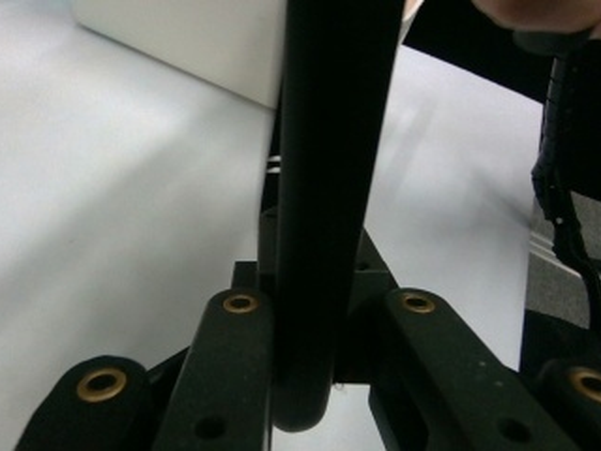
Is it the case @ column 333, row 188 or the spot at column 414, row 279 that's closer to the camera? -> The case @ column 333, row 188.
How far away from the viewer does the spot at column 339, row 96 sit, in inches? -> ~2.1 in.
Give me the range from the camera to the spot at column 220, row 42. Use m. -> ~0.295 m.
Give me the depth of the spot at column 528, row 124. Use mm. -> ~414 mm.
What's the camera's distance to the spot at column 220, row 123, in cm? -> ~30.0 cm.
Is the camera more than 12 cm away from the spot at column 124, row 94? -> Yes.
